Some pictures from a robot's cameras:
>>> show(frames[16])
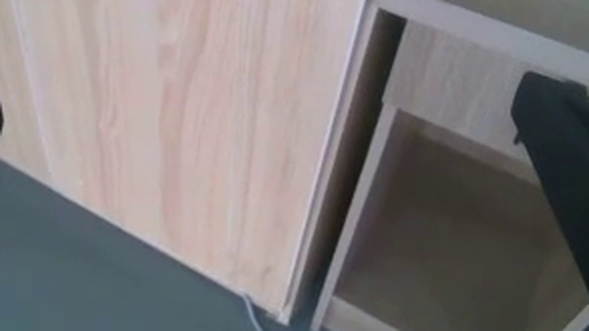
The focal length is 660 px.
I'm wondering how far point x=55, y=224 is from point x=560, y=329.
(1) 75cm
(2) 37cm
(1)
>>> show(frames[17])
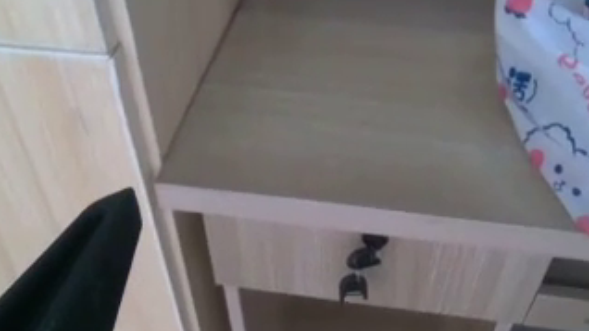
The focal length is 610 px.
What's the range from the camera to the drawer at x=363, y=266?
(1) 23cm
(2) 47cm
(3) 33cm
(2)
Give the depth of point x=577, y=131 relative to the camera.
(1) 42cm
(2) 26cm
(1)
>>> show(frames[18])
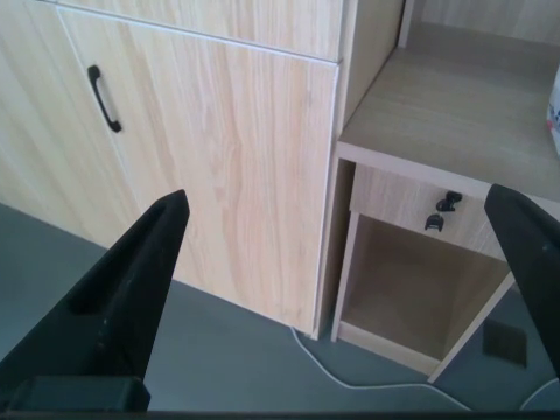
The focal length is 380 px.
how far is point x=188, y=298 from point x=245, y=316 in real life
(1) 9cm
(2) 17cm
(2)
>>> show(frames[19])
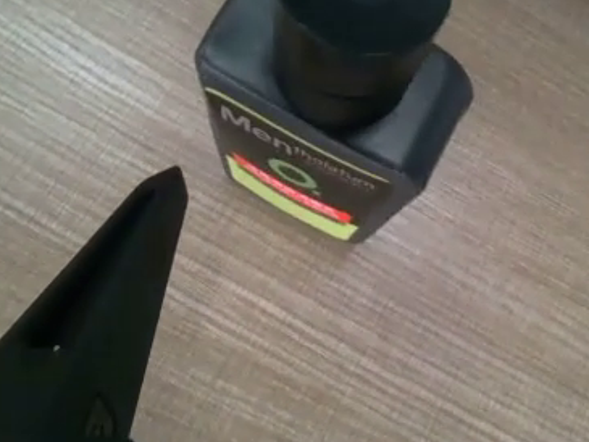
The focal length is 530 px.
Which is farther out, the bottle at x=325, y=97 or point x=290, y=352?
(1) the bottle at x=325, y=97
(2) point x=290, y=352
(2)
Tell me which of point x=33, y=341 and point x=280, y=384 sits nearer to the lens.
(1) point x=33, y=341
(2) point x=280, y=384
(1)
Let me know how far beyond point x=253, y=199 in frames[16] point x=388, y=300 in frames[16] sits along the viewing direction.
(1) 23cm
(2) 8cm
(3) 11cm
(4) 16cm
(4)
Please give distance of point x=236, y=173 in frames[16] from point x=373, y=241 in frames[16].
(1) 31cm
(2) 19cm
(1)
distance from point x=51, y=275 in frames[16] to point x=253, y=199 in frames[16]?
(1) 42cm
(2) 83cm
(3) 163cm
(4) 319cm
(1)
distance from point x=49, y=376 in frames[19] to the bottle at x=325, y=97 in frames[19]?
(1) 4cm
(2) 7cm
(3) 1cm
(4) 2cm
(2)
